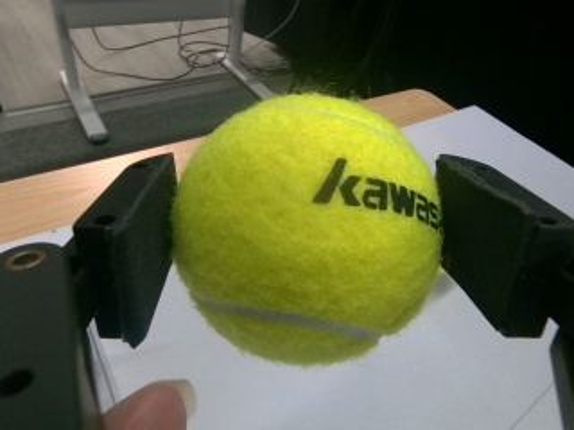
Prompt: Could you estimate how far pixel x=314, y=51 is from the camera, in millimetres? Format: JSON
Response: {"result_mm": 1926}

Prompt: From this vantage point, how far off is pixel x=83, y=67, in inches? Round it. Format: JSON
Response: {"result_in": 72}

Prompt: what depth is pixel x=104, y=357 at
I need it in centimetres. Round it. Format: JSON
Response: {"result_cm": 25}

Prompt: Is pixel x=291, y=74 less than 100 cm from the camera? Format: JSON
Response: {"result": false}

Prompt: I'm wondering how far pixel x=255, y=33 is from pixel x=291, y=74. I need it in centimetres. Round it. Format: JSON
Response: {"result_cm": 29}

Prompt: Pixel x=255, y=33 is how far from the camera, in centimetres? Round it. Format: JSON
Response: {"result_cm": 206}

